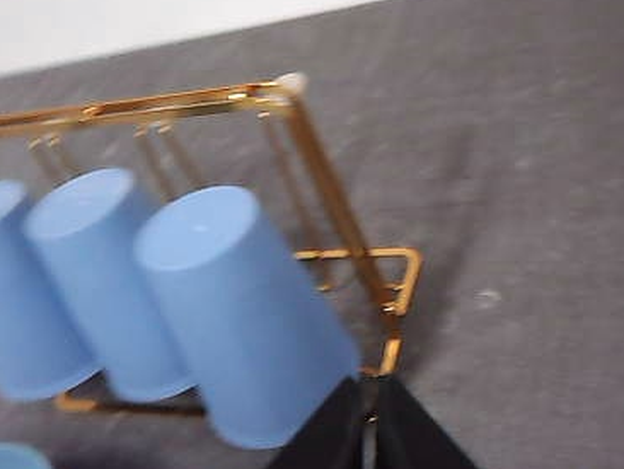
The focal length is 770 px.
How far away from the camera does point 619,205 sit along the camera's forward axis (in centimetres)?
44.4

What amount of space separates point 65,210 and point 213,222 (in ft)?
0.321

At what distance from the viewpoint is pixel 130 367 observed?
16.33 inches

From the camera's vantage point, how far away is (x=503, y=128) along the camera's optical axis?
535mm

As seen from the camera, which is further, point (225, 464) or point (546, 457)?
point (225, 464)

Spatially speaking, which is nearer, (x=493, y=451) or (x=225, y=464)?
(x=493, y=451)

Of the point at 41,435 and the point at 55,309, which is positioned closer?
the point at 55,309

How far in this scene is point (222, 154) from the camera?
2.150 ft

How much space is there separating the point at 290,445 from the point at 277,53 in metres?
0.685

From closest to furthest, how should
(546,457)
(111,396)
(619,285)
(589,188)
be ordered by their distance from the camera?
(546,457), (619,285), (589,188), (111,396)

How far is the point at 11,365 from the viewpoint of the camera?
0.448 meters

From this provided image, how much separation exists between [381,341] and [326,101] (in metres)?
0.276

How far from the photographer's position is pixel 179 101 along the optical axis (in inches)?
14.79

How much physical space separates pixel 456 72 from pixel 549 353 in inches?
11.44

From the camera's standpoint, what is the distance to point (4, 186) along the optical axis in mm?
438

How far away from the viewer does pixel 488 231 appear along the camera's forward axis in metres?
0.471

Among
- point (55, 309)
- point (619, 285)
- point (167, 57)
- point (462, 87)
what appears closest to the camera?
point (619, 285)

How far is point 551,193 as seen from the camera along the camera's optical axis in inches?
18.63

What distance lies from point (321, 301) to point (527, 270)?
0.457 feet

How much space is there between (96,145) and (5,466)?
1.308 ft

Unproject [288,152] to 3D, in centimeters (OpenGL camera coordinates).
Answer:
(-1.8, 6.6, -62.0)

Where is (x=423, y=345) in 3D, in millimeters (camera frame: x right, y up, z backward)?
(63, -62, -429)

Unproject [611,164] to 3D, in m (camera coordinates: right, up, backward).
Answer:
(0.187, 0.044, -0.469)
